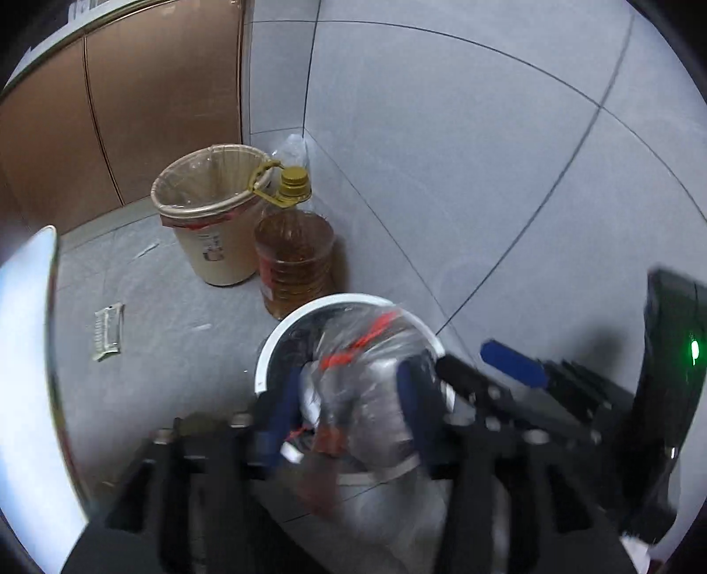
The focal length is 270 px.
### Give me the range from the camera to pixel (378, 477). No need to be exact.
roughly 25 cm

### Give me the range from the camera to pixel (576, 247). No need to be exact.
roughly 15 cm

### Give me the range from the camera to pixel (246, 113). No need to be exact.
roughly 62 cm

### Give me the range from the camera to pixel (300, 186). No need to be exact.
roughly 39 cm

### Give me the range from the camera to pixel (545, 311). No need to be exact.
roughly 20 cm

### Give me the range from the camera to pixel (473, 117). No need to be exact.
roughly 20 cm

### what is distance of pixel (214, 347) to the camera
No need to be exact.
roughly 56 cm

